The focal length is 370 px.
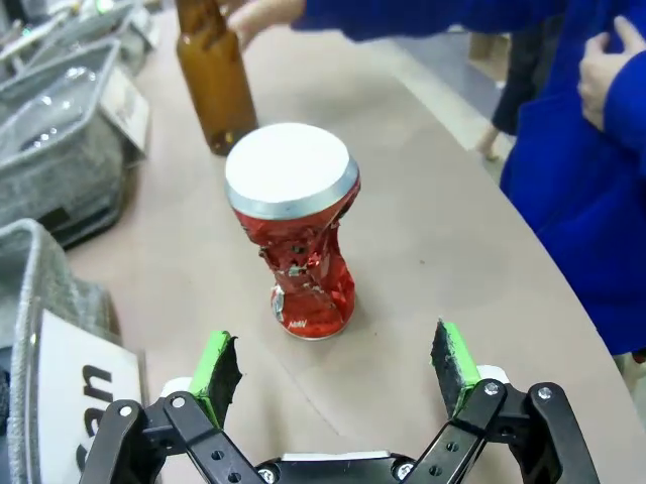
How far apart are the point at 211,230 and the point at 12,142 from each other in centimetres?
33.8

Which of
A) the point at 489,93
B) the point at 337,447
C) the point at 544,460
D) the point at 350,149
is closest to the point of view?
the point at 544,460

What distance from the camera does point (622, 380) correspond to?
173mm

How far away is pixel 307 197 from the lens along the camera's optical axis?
121mm

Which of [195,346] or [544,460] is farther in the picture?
[195,346]

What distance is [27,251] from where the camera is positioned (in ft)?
0.635

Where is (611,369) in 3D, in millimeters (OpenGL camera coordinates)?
(187, -78, -179)

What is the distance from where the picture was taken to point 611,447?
0.488 ft

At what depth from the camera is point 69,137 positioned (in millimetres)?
220

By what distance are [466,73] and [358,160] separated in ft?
7.711

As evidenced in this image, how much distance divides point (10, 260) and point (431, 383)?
0.957 ft

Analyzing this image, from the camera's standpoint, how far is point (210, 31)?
244mm

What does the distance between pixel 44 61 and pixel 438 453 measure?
0.840 meters

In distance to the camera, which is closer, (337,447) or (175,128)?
(337,447)

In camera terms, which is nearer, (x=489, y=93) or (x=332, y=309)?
(x=332, y=309)

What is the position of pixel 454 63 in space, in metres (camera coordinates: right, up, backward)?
(0.910, 1.298, -2.231)

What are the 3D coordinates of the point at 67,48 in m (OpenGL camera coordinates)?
(-0.555, 0.434, -0.573)

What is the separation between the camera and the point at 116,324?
0.761 ft

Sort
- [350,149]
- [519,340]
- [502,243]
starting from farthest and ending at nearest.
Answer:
[350,149]
[502,243]
[519,340]

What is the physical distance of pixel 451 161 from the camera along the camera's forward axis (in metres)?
0.304

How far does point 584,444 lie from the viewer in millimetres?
66

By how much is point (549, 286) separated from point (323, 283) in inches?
6.37

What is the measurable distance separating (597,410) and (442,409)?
103mm
